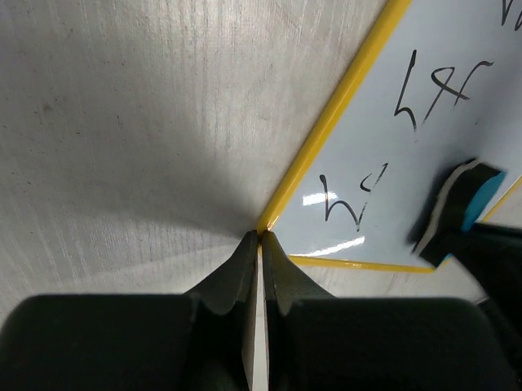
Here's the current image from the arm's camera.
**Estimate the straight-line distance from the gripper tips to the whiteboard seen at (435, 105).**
The fingertips are 10.3 cm from the whiteboard.

